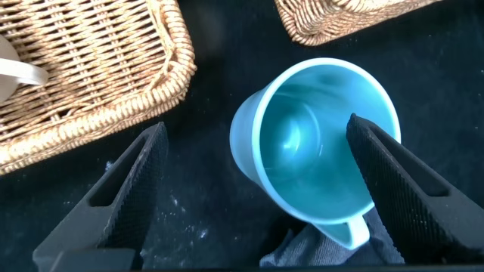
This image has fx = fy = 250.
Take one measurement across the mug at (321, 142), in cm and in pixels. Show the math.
Physical span ≈ 7.7 cm
Edges: (282, 207), (365, 71)
Apparent span = √((365 − 282)² + (207 − 71)²) = 159 px
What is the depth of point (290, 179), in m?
0.178
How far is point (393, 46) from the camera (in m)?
0.228
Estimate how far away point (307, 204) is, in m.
0.130
